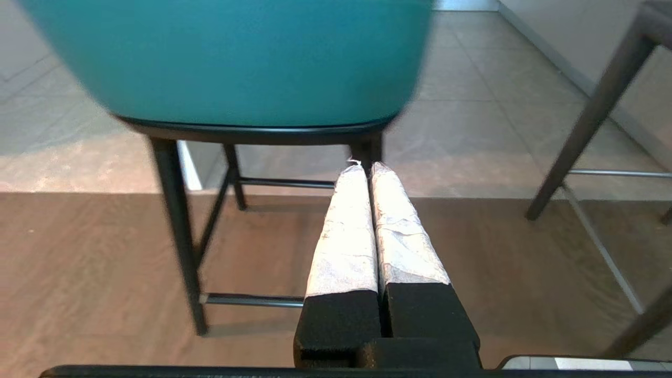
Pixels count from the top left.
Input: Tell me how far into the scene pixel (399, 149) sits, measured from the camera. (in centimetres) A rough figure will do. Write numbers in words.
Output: One hundred twenty-one centimetres.
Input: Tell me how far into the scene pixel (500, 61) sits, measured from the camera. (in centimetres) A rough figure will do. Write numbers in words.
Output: One hundred seventy centimetres.
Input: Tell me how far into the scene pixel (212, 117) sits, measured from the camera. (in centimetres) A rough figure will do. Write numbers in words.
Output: Thirty-five centimetres.
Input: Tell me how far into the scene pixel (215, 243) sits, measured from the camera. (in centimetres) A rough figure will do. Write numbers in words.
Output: Ninety-two centimetres.
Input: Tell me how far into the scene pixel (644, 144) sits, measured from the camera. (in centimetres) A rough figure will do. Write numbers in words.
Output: One hundred eighteen centimetres.
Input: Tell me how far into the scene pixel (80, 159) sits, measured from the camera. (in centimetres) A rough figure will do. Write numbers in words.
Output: One hundred sixteen centimetres.
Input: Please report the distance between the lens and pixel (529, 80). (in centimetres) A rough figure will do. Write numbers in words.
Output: One hundred fifty-six centimetres.
